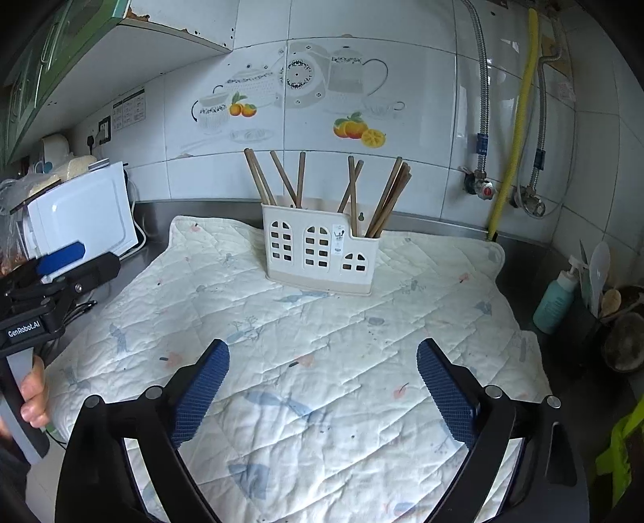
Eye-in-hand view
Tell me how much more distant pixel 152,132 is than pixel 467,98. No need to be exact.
0.14 m, approximately.
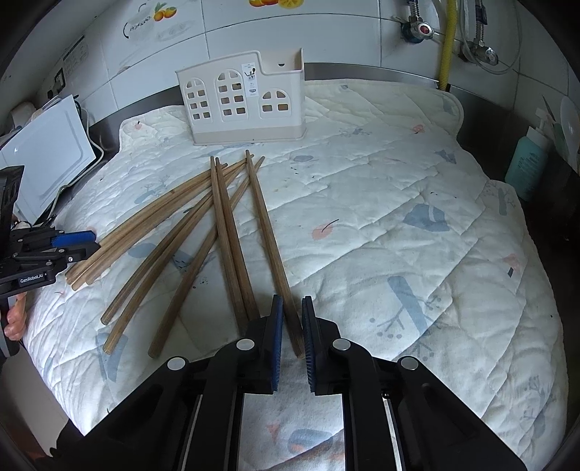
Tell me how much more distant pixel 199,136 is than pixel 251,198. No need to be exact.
0.11 m, approximately.
